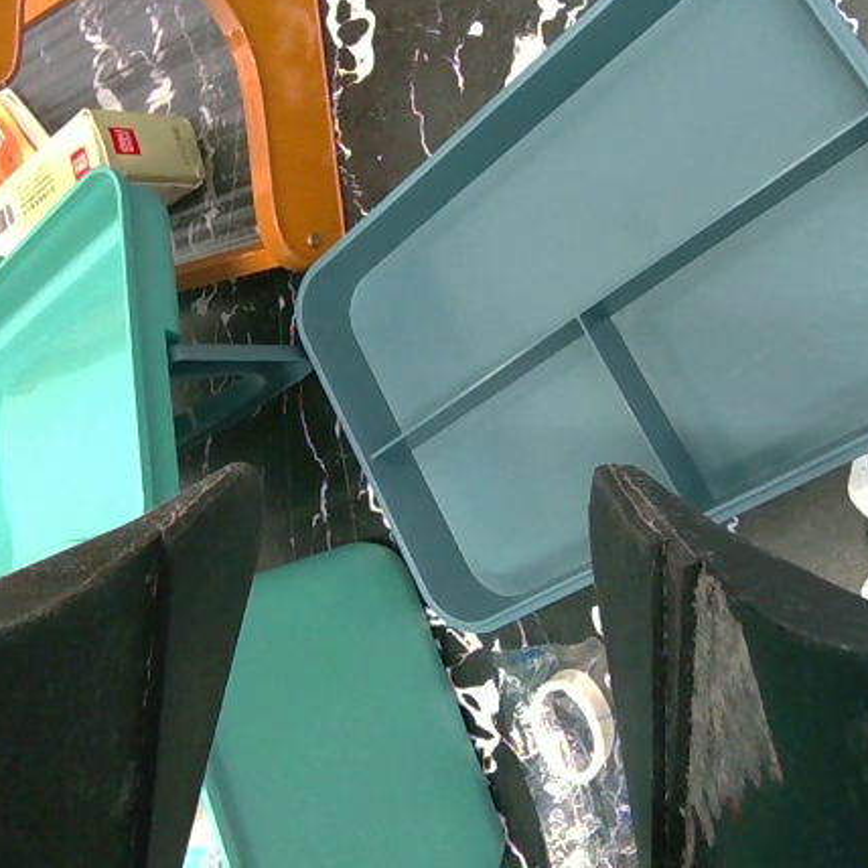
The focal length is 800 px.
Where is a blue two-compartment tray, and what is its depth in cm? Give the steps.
Position in the image: (670, 280)
Edges: (544, 55), (756, 504)
Size in pixels = sqrt((756 - 544)**2 + (504 - 55)**2) = 497 px
Actual size ~ 15.8 cm
Depth = focal length * actual size / size in pixels = 800 * 15.8 / 497 = 25.4 cm
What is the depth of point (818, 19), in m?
0.235
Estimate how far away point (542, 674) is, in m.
0.298
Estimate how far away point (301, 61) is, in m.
0.329
